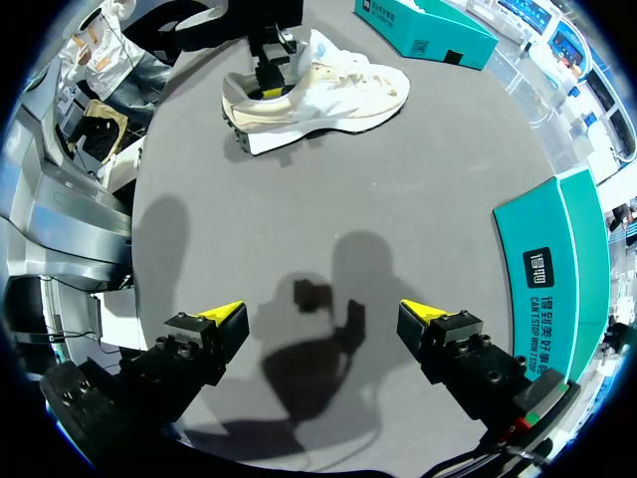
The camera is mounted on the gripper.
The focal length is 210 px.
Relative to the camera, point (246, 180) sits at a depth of 279 millimetres.
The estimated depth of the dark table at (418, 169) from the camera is 279 millimetres.
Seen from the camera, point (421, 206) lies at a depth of 266 millimetres.
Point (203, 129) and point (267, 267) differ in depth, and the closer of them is point (267, 267).
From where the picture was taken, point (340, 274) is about 249 millimetres away.
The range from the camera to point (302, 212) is 267 millimetres.
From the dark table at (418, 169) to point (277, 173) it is 203 millimetres.
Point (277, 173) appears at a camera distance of 281 millimetres.
